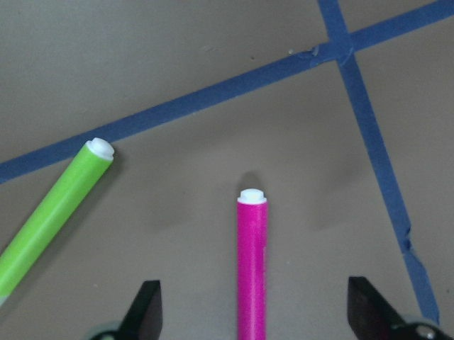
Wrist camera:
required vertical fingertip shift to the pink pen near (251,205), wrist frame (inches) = up: 1.5
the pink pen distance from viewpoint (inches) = 6.5
